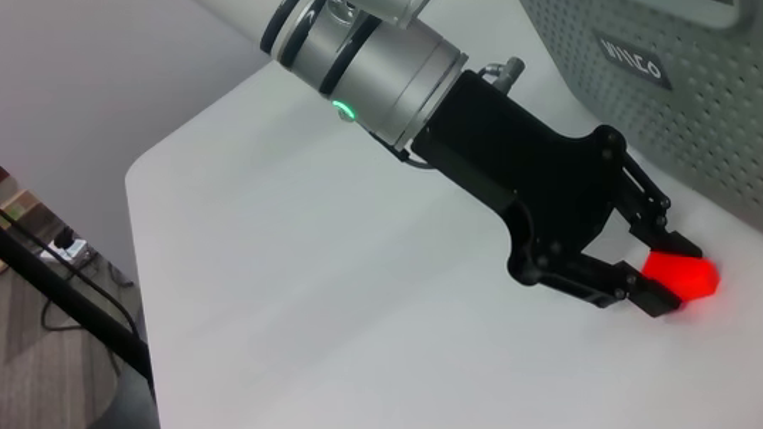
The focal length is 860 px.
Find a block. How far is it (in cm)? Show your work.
Pixel: (679, 279)
Opposite edges: (642, 273), (718, 283)
Span in the image = √((718 − 642)² + (283 − 273)²) = 77 px
Physical span ≈ 3.5 cm
Distance = focal length × physical span / span in the image = 860 × 3.5 / 77 = 39.1 cm
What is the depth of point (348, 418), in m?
0.471
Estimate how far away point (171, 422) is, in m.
0.547
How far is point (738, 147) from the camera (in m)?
0.370
